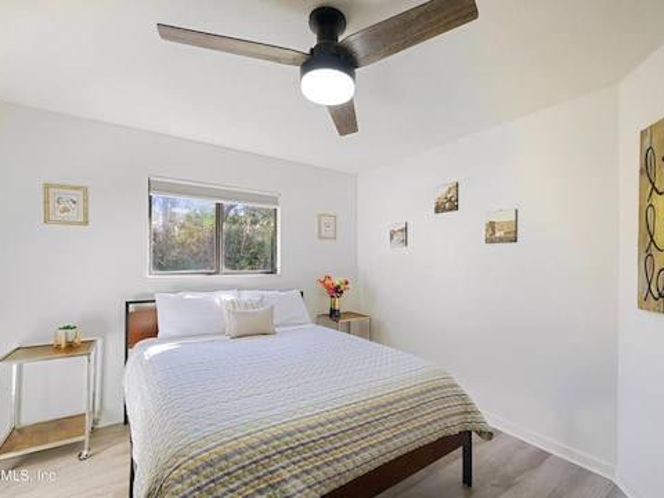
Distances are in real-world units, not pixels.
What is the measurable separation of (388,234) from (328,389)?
2.37 metres

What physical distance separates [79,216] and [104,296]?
2.21ft

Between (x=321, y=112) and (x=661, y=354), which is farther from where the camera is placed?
(x=321, y=112)

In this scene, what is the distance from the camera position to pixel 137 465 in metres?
1.51

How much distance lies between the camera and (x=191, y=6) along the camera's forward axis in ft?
4.93

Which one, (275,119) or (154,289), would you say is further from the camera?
(154,289)

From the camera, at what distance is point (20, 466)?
2.35 metres

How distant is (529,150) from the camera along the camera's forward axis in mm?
2350

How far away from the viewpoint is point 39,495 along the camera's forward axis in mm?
2050

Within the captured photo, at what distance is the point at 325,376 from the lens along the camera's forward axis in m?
1.84

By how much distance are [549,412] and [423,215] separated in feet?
6.52

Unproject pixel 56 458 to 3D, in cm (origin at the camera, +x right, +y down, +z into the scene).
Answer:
(-181, 140, 243)

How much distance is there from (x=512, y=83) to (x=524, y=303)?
157cm

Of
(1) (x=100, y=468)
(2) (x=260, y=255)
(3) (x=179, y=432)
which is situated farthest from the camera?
(2) (x=260, y=255)

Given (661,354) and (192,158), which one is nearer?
(661,354)

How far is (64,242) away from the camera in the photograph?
2838 mm

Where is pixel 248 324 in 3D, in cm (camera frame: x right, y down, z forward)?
(-67, 63, 283)

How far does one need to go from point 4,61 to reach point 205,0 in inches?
57.8

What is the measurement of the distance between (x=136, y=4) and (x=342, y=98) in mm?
949

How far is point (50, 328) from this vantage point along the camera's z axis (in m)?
2.77

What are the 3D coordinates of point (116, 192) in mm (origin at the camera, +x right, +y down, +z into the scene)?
(-1785, -474, 3013)

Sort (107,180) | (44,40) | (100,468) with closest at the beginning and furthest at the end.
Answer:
(44,40), (100,468), (107,180)

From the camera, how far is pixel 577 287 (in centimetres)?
205
